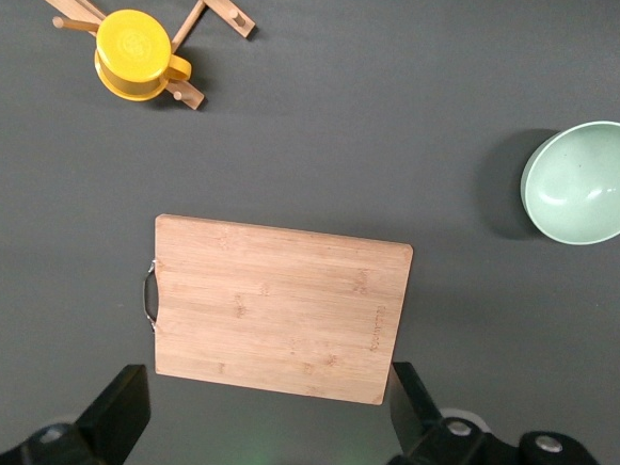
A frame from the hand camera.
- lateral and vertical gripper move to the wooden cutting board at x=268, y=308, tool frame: 3cm to the left; 7cm down
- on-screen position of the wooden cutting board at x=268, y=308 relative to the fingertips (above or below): above
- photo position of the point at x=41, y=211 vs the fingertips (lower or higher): higher
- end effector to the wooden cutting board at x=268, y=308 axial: 39cm
